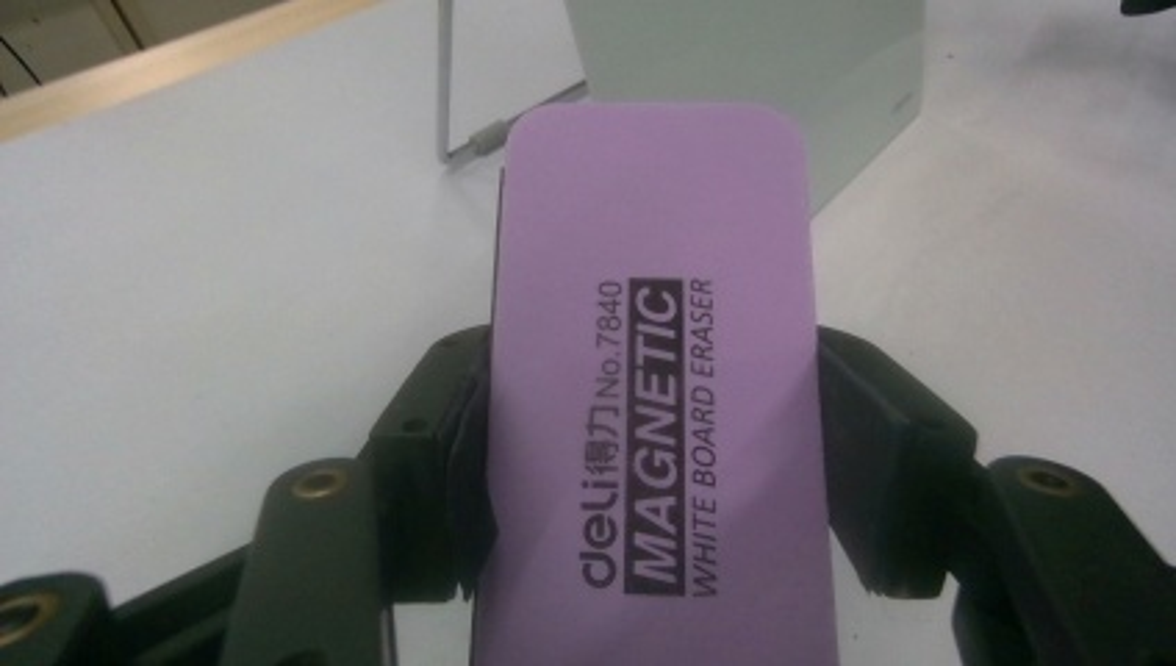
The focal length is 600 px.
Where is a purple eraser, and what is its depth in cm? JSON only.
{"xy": [658, 564], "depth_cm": 7.8}
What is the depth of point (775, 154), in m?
0.087
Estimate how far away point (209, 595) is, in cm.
6.2
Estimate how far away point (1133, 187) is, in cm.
27.2
